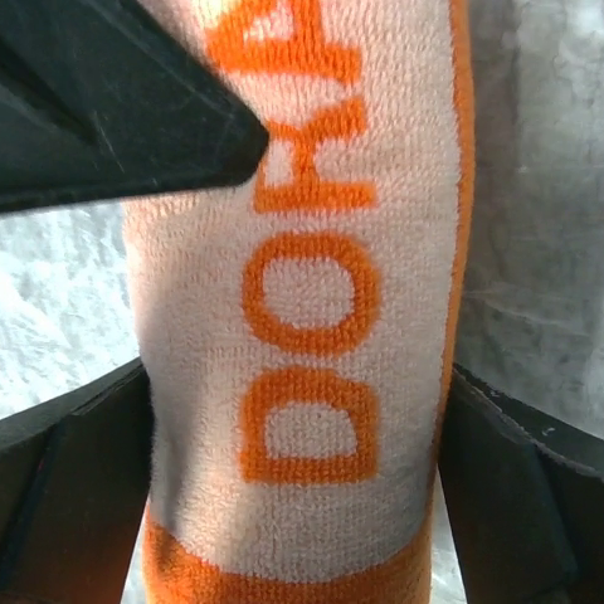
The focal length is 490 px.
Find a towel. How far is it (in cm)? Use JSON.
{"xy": [297, 292], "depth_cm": 9.3}
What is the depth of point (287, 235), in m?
0.093
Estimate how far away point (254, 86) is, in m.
0.092
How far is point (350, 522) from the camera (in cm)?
10.3
